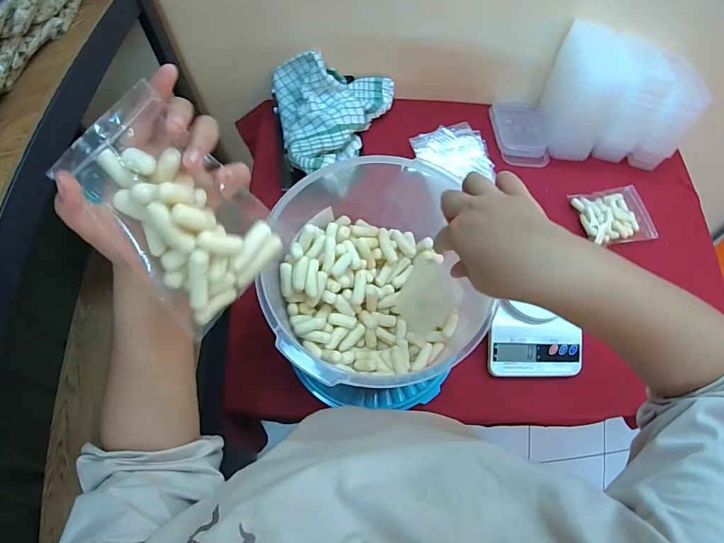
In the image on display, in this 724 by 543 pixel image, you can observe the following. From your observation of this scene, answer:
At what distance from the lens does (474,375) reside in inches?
20.47

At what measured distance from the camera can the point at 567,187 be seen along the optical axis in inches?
24.76

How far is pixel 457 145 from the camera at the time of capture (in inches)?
24.39

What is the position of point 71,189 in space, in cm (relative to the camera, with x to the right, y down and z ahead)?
(-15.6, -4.5, 19.7)

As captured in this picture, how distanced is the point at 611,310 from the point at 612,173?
1.720 feet

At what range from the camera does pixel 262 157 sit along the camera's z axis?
640mm

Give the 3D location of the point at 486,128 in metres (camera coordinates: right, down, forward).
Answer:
(0.207, -0.227, 0.661)

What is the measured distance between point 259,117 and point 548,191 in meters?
0.478

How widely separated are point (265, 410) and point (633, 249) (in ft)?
1.914

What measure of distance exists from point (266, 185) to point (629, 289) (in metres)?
0.503

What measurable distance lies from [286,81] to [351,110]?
0.391 ft

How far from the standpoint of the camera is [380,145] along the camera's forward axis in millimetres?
628

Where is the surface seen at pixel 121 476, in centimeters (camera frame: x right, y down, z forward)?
(-18.6, 16.8, 28.3)

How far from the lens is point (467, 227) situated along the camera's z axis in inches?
12.36

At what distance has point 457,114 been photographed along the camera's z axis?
672mm

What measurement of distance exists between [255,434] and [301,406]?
0.371 ft

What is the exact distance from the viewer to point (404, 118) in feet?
2.186

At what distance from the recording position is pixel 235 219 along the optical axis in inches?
11.06
